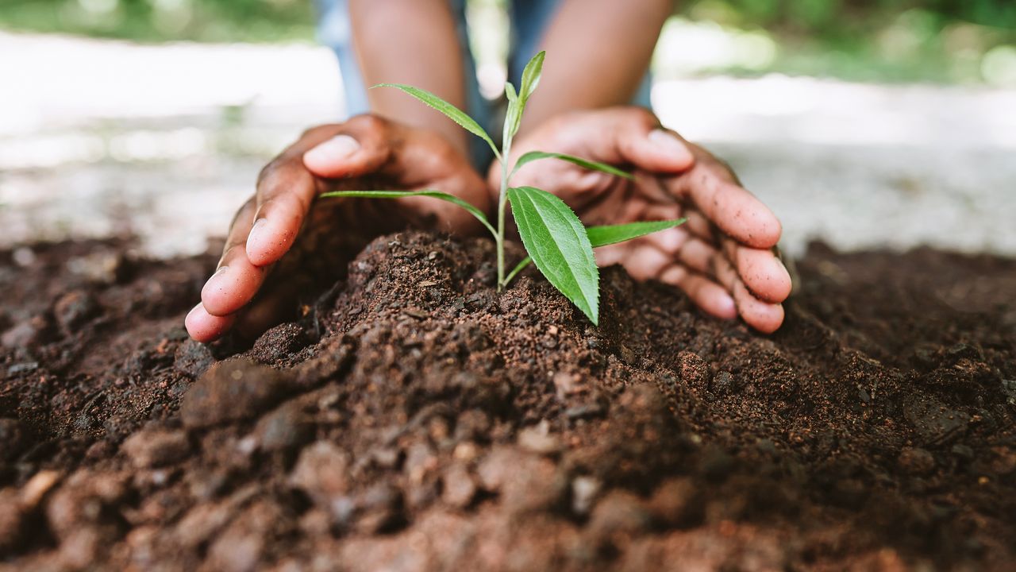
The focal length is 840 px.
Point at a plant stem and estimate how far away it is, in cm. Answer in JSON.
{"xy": [501, 210], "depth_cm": 31.9}
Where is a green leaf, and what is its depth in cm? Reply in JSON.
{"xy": [610, 237], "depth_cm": 31.8}
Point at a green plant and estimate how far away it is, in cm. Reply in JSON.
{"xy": [534, 205], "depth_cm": 30.1}
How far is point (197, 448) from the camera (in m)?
0.257
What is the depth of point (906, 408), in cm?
30.1
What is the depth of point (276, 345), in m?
0.306
